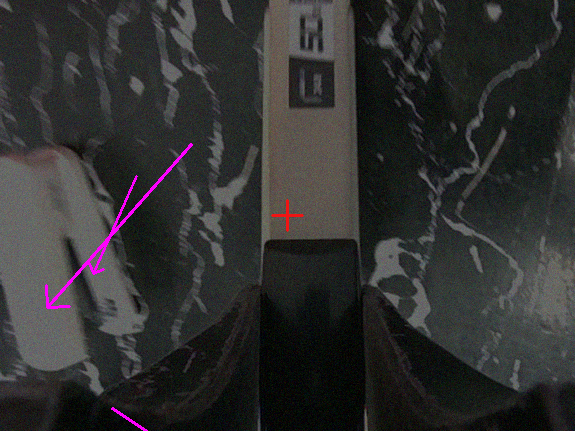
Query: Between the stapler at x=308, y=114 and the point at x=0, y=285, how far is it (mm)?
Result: 285
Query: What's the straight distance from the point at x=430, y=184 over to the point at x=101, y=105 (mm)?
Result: 162
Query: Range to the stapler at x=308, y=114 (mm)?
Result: 144
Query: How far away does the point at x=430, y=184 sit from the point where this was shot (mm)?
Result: 193
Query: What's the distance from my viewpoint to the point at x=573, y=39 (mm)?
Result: 158
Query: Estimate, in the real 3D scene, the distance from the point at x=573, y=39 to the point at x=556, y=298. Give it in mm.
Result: 93
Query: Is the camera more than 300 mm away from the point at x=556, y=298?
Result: No
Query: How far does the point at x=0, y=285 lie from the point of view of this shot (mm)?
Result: 340
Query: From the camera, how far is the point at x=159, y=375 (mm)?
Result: 83
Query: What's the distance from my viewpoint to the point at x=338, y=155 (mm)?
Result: 140
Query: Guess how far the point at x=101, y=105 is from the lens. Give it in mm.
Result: 253
